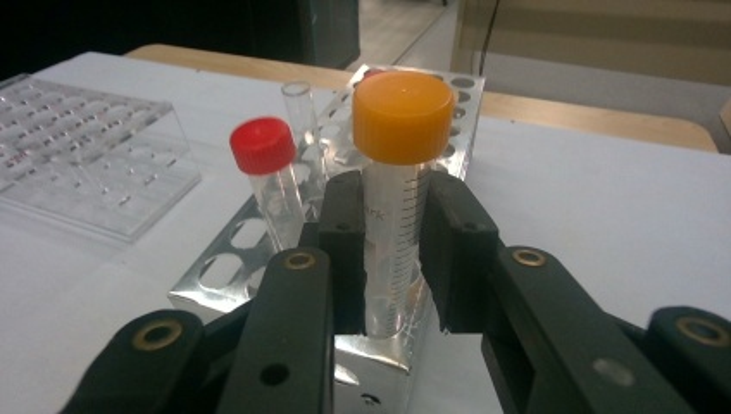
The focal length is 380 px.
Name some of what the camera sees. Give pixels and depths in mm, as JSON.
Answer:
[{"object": "orange-capped tube", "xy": [397, 214], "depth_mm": 82}]

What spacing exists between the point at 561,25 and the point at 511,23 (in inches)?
6.38

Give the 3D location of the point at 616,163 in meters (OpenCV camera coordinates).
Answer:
(0.224, -0.039, 0.332)

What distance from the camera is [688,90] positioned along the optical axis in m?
1.932

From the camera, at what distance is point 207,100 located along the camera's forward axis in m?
0.432

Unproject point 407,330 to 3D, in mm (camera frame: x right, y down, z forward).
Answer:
(16, 46, 138)

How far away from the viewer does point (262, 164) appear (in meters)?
0.125

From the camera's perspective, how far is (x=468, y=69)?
4.976 feet

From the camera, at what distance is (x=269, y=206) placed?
0.466 ft

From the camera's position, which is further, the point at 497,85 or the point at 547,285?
the point at 497,85

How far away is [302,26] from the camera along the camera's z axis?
4.872ft

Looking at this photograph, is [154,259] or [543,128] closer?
[154,259]

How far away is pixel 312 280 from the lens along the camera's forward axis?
2.60 inches

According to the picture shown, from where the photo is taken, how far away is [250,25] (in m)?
1.374

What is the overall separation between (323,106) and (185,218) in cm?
19.8

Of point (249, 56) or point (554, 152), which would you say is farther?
point (249, 56)

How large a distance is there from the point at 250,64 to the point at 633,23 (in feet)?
4.146

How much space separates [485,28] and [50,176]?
4.704 ft
